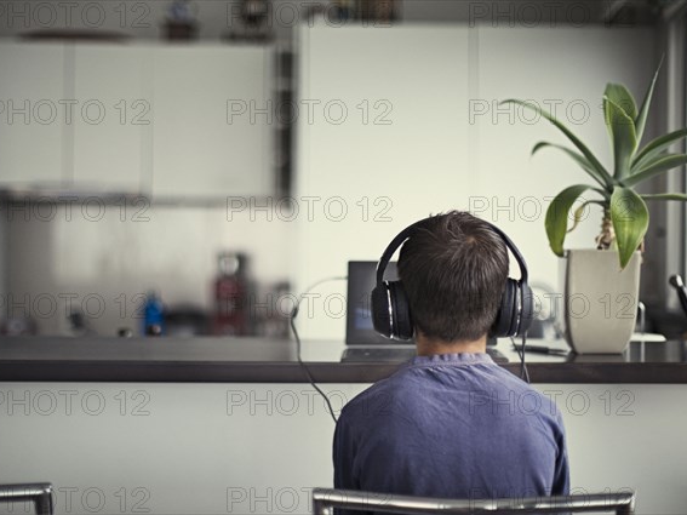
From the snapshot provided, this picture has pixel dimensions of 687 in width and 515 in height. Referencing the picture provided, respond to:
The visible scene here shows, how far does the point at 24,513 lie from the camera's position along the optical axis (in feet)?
6.14

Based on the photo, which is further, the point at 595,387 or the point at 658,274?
the point at 658,274

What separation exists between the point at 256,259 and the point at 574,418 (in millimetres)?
2830

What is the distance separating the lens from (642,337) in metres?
2.28

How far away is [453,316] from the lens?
123 cm

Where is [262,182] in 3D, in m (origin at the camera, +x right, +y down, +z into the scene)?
(-0.38, -0.35, 4.18)

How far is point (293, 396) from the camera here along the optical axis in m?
1.85

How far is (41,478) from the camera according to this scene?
72.3 inches

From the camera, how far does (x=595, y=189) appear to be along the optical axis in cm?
195

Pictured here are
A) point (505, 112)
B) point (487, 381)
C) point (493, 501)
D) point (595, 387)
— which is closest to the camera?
point (493, 501)

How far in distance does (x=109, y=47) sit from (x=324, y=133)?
115 cm

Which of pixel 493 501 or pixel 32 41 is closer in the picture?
pixel 493 501

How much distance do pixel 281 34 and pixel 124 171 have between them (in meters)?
1.03

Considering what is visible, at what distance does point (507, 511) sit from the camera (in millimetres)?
926

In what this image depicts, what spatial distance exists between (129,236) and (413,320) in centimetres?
348

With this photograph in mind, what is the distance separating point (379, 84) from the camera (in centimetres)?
383

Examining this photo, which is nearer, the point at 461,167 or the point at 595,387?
the point at 595,387

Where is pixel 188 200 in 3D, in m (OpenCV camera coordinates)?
(-0.75, -0.27, 4.35)

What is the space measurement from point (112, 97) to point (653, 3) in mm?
2442

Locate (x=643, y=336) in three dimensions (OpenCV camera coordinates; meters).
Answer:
(0.77, 0.20, 2.30)

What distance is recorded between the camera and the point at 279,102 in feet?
13.8

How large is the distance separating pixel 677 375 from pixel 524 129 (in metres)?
2.22

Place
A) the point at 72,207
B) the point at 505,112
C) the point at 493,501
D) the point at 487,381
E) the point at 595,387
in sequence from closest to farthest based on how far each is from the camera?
1. the point at 493,501
2. the point at 487,381
3. the point at 595,387
4. the point at 505,112
5. the point at 72,207
